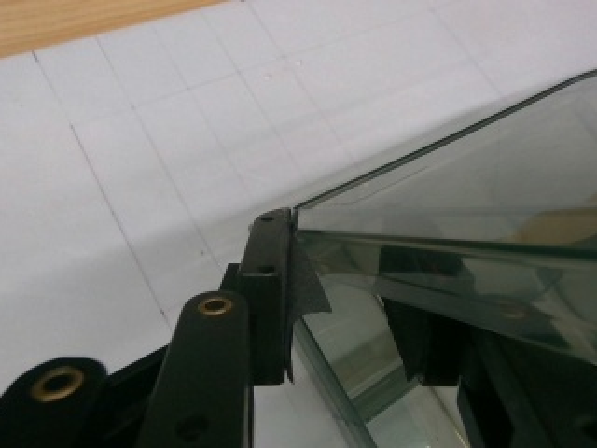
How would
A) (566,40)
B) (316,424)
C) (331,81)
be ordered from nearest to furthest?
(316,424), (331,81), (566,40)

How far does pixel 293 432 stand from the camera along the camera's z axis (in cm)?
16.8

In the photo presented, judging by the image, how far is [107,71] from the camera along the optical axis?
0.212 metres

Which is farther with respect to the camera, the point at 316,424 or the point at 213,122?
the point at 213,122

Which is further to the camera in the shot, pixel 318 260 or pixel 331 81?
pixel 331 81

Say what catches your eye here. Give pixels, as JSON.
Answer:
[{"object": "lid", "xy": [508, 159]}]

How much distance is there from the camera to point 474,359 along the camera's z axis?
0.216 ft

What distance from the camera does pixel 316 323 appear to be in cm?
18.4

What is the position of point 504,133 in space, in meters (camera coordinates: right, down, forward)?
(0.127, -0.056, 0.247)

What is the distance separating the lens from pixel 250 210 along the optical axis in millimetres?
200

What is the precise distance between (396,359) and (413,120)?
13.7 centimetres

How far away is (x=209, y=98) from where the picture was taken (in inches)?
8.60

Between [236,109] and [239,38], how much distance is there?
50 mm

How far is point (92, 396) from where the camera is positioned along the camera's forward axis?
0.055m

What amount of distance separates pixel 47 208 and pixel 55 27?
0.412ft

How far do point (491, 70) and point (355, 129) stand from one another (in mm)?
117

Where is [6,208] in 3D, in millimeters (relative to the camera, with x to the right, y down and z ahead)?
(-129, -7, 177)

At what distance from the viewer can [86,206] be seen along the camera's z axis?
18.4 centimetres
